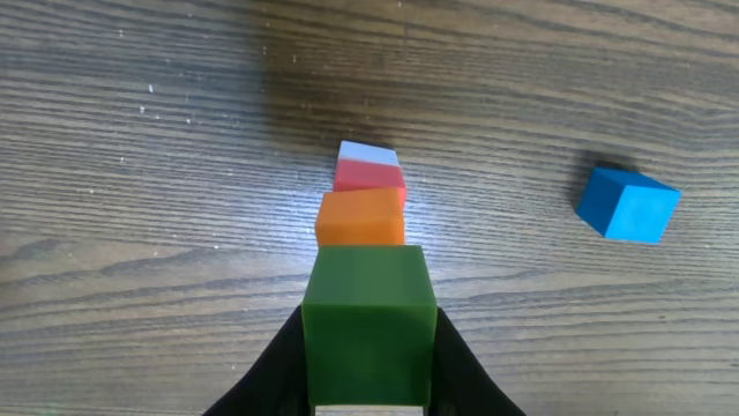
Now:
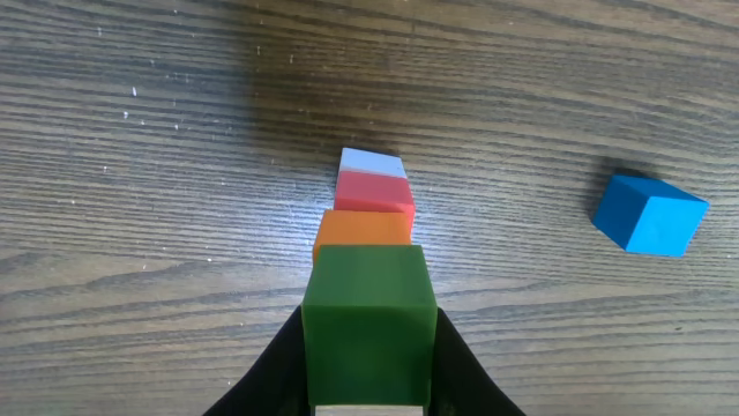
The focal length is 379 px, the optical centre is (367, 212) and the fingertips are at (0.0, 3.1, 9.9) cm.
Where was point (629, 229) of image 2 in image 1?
[608, 217]
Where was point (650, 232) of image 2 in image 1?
[627, 220]
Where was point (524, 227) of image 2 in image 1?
[512, 217]
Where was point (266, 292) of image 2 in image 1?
[269, 279]
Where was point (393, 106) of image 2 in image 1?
[388, 103]
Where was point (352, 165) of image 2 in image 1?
[350, 157]
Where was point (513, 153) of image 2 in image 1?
[500, 146]
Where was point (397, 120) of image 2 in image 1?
[392, 115]
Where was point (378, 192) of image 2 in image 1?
[373, 182]
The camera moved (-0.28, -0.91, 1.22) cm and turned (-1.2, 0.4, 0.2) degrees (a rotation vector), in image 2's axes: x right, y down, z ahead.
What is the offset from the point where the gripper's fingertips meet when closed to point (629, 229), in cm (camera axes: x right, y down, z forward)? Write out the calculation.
Match in image 1: (608, 217)
Lens distortion: small
Corrected for the turn = (608, 217) rotated by (1.2, -0.4, -0.2) degrees = (604, 208)
Shift in x = 604 − 629 = -25 px
Pixels from centre = 604 − 367 = 237 px
Depth = (focal length × move right − pixels from centre × move ahead) ÷ shift = (379 × (-0.28) − 237 × 1.22) ÷ (-25) = (-106.12 − 289.14) ÷ (-25) = -395.26 ÷ (-25) = 15.8 cm
Right of the camera = (x − centre x) × depth ÷ focal length = (629 − 367) × 15.8 ÷ 379 = 10.9 cm
Down from the camera = (y − centre y) × depth ÷ focal length = (229 − 212) × 15.8 ÷ 379 = 0.7 cm
Offset = (right, down, depth) − fingertips = (10.9, 0.7, 15.8) − (0.0, 3.1, 9.9) = (10.9, -2.4, 5.9) cm
Is that point where the fingertips would close? no
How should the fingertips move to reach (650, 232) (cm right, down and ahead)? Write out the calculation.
Match in image 1: (627, 220)
Lens distortion: small
Corrected for the turn = (627, 220) rotated by (1.2, -0.4, -0.2) degrees = (623, 211)
Shift in x = 623 − 650 = -27 px
Pixels from centre = 623 − 367 = 256 px
Depth = (focal length × move right − pixels from centre × move ahead) ÷ shift = (379 × (-0.28) − 256 × 1.22) ÷ (-27) = (-106.12 − 312.32) ÷ (-27) = -418.44 ÷ (-27) = 15.5 cm
Right of the camera ≈ 11.7 cm
Down from the camera ≈ 0.9 cm
Offset = (right, down, depth) − fingertips = (11.7, 0.9, 15.5) − (0.0, 3.1, 9.9) = (11.7, -2.2, 5.6) cm
Is that point where the fingertips would close? no
